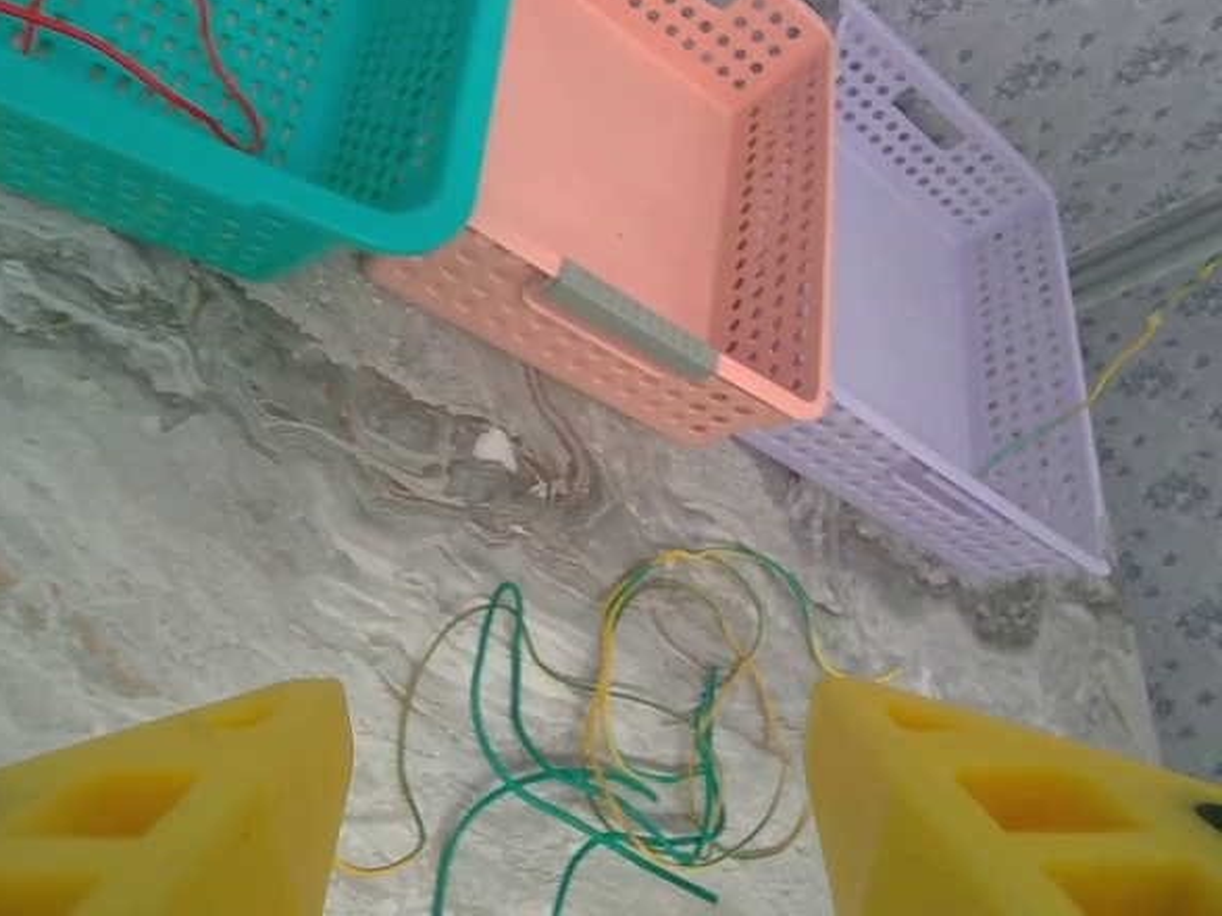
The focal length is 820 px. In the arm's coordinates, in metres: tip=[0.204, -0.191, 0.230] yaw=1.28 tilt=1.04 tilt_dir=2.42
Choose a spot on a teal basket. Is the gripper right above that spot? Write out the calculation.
Teal basket: pixel (359, 26)
Going straight down, the gripper lands at: (169, 776)
Gap right in the image ≈ 0.014 m
Gap up in the image ≈ 0.331 m
Image right, in the arm's axes = (cos(yaw), sin(yaw)) = (cos(1.28), sin(1.28)) = (0.287, 0.958)
Image up, in the arm's axes = (-sin(yaw), cos(yaw)) = (-0.958, 0.287)
Move = gap right * image right + gap up * image up = 0.014 * (0.287, 0.958) + 0.331 * (-0.958, 0.287) = (-0.313, 0.108) m
Goal = tip + move = (0.204, -0.191) + (-0.313, 0.108) = (-0.109, -0.083) m
Distance to move = sqrt((-0.313)^2 + 0.108^2) = 0.331 m
Lined up (within 0.02 m)? 0.331 >= 0.02, so no
